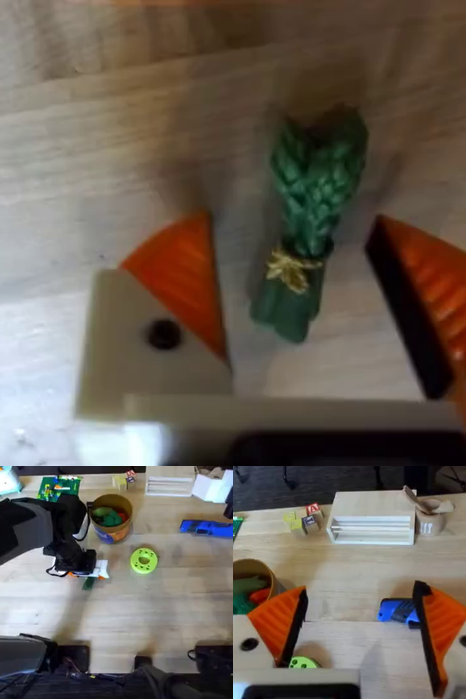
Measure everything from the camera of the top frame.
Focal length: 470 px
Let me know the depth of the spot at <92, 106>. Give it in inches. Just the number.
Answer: 5.4
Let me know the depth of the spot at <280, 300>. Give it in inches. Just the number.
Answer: 7.8
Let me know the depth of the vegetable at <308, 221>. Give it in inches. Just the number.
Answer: 7.2
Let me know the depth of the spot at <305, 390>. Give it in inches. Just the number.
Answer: 9.8
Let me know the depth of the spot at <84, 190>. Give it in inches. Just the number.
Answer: 6.0
